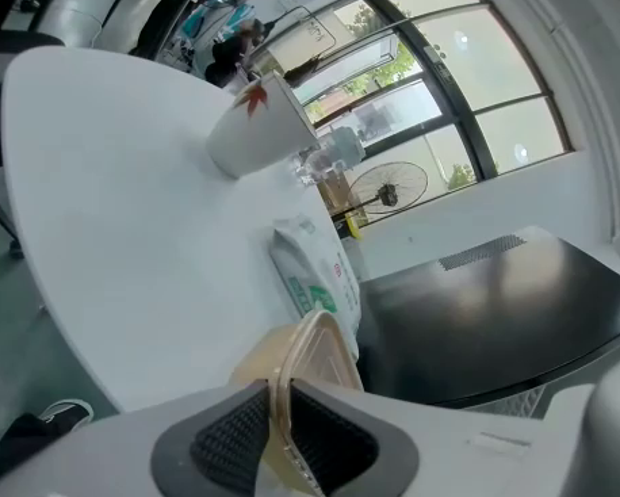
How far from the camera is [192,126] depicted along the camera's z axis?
0.640 feet

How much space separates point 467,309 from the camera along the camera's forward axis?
288mm

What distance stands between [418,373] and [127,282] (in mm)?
323

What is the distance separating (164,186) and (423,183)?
3.118 m

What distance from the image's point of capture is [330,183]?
8.026ft

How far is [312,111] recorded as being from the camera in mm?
2941

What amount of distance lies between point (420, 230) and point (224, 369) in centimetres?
298.4

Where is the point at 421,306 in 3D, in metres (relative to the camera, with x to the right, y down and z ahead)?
(0.206, 0.100, 0.349)

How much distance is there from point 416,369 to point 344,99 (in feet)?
11.510

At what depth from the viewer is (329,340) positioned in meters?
0.182

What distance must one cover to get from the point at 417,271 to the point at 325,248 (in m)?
0.314

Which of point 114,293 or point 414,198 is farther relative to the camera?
point 414,198

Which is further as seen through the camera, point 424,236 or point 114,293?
point 424,236

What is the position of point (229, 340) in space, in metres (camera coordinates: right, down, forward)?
(-0.059, 0.068, 0.135)

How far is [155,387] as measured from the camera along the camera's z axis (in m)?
0.073

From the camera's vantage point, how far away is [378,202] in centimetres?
206.3

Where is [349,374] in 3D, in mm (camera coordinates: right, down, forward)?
(47, 135, 198)

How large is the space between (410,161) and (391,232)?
3.355 ft

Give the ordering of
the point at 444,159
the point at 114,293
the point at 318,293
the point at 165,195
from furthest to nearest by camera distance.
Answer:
the point at 444,159, the point at 318,293, the point at 165,195, the point at 114,293

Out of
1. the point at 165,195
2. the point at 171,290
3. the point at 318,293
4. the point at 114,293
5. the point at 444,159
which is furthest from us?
the point at 444,159

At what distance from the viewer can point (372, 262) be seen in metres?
2.808

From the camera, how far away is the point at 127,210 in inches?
3.93

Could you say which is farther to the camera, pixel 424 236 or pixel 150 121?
pixel 424 236
